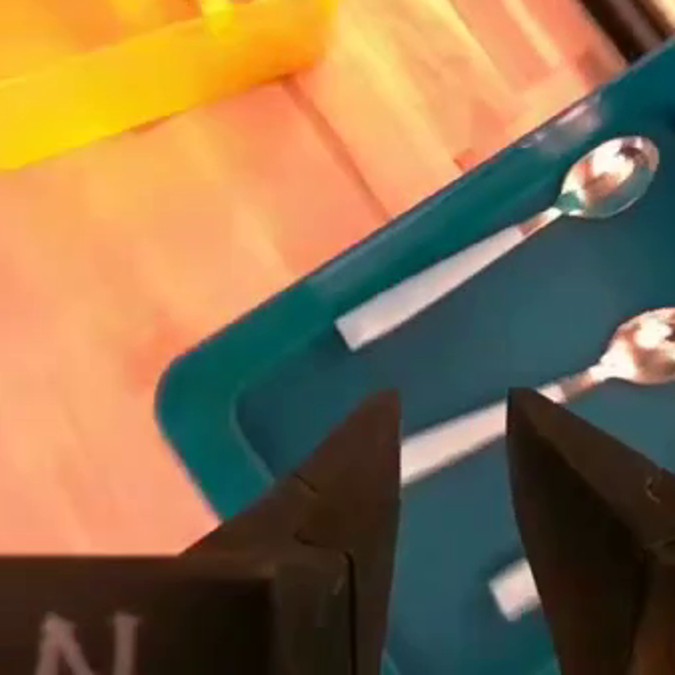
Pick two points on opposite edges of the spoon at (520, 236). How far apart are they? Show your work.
Real size: about 15.9 cm
Edge pixels: (353, 349), (655, 147)
Apparent size = sqrt((655 - 353)^2 + (349 - 147)^2) = 363 px
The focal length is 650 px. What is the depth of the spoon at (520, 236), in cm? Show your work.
Distance from the camera = focal length * real size / apparent size = 650 * 15.9 / 363 = 28.5 cm
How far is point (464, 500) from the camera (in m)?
0.27
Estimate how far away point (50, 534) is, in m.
0.26
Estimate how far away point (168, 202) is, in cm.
28.0
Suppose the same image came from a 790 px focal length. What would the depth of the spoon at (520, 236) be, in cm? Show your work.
Distance from the camera = focal length * real size / apparent size = 790 * 15.9 / 363 = 34.6 cm
